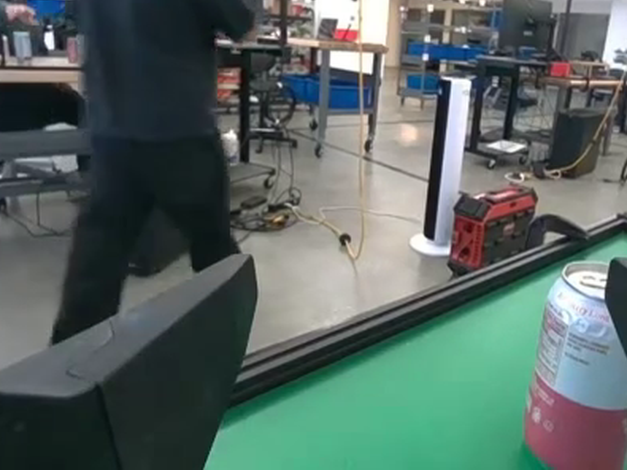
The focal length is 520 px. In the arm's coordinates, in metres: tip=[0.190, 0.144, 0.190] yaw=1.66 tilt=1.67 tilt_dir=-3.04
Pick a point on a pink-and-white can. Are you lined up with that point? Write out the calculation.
Pink-and-white can: pixel (584, 369)
Going straight down, the gripper lands: below the image
Offset right in the image ≈ 0.108 m
Offset up in the image ≈ 0.147 m
Image right, in the arm's axes = (cos(yaw), sin(yaw)) = (cos(1.66), sin(1.66)) = (-0.089, 0.996)
Image up, in the arm's axes = (-sin(yaw), cos(yaw)) = (-0.996, -0.089)
Move = offset right · image right + offset up · image up = 0.108 · (-0.089, 0.996) + 0.147 · (-0.996, -0.089) = (-0.156, 0.094) m
Target = tip + move = (0.190, 0.144) + (-0.156, 0.094) = (0.034, 0.238) m
Distance to move = √((-0.156)² + 0.094²) = 0.182 m
Lined up (within 0.02 m)? 0.182 ≥ 0.02, so no
